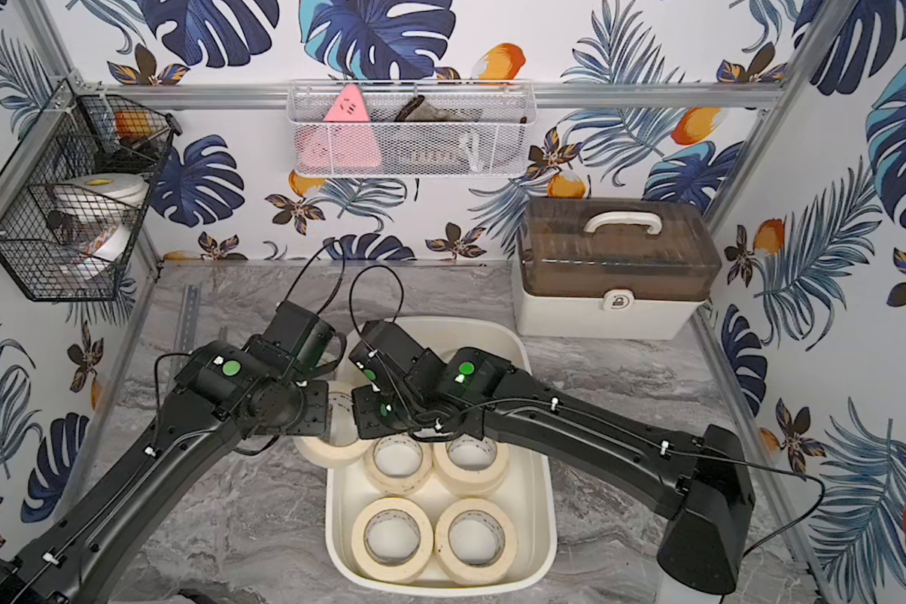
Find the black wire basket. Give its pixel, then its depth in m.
(61, 220), 0.958 m
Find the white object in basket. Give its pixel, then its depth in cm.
(90, 210), 82.2 cm
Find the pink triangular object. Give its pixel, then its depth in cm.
(346, 140), 88.6 cm
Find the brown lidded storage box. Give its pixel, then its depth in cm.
(621, 270), 98.4 cm
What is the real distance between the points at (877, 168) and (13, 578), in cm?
109.4
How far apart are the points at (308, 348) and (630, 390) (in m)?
0.696
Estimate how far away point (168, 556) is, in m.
0.848
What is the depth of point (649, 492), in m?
0.467
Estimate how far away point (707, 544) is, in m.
0.444
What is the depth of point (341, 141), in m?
0.886
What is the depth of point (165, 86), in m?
0.956
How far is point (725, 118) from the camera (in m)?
1.001
